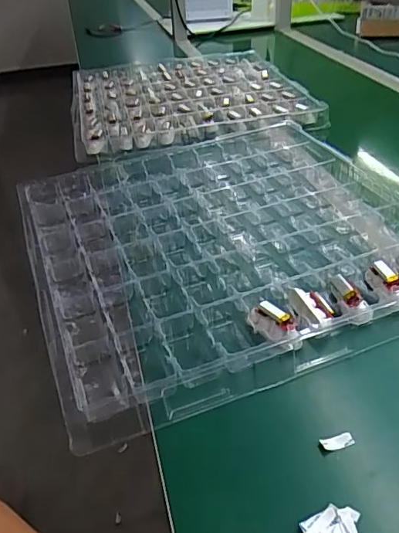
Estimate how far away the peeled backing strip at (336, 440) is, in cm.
38.2
